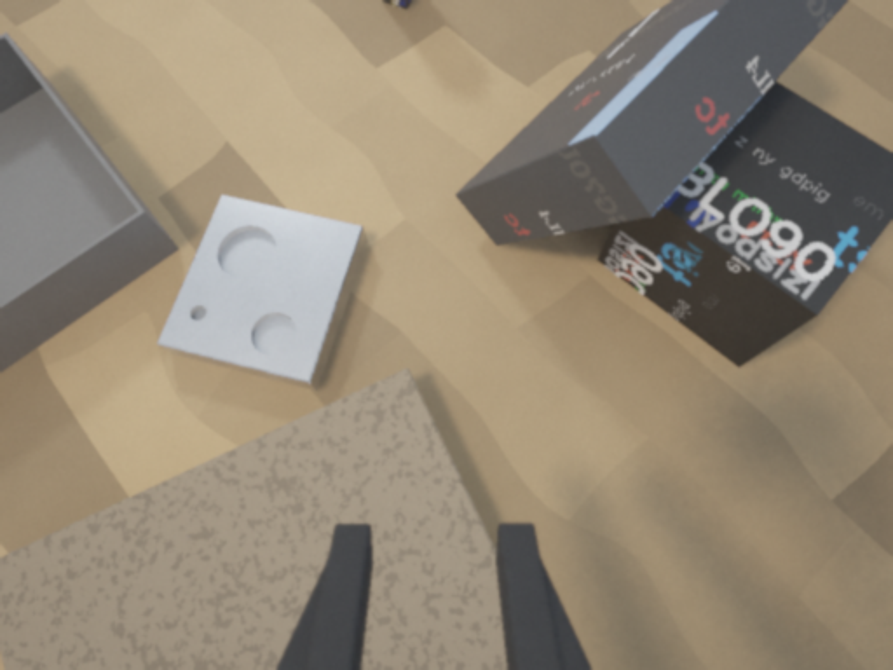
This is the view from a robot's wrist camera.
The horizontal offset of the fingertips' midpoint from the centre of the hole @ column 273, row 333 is 9 cm.
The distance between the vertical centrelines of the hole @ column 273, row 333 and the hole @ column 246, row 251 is 3 cm.
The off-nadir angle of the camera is 19 deg.
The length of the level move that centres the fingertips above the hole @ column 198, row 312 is 12 cm.
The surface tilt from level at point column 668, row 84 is 32 deg.
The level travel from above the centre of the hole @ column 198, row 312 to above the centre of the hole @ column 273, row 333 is 3 cm.
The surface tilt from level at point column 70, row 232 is 0 deg.
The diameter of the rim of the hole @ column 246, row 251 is 2 cm.
